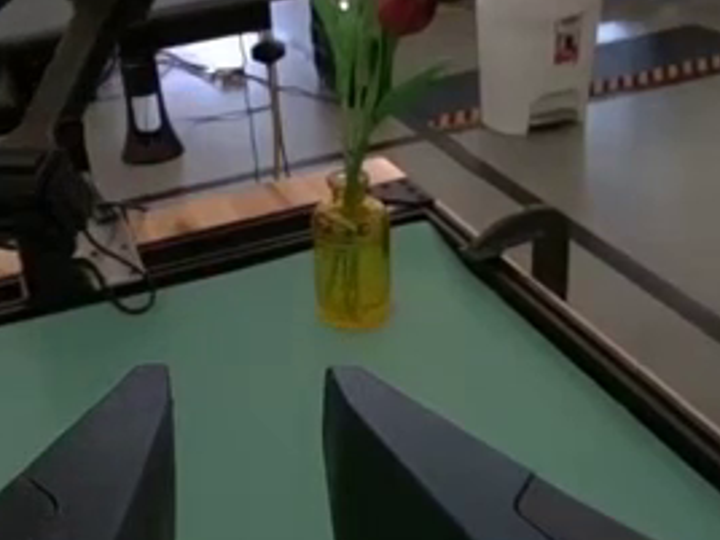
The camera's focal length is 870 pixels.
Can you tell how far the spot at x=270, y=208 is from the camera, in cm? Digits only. 92.3
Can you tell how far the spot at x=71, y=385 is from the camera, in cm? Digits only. 67.9
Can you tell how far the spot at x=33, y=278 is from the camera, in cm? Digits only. 76.4
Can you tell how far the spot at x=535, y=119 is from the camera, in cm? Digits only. 328.0
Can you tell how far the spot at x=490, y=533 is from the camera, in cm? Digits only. 6.8
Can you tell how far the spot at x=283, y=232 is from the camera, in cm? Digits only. 88.0
